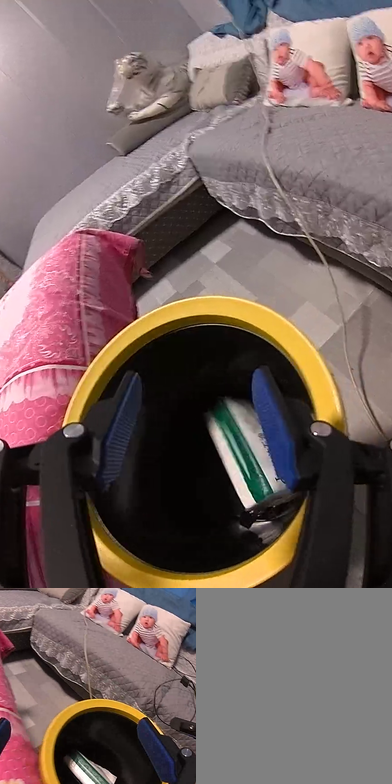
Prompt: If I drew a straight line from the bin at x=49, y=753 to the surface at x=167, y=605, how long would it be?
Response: 1312 mm

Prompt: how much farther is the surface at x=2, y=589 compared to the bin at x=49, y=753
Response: 943 mm

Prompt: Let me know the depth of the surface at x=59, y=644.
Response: 897 mm

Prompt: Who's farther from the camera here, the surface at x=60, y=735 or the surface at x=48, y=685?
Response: The surface at x=48, y=685

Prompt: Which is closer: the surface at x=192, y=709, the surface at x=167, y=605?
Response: The surface at x=192, y=709

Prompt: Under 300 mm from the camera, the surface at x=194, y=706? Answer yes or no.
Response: No

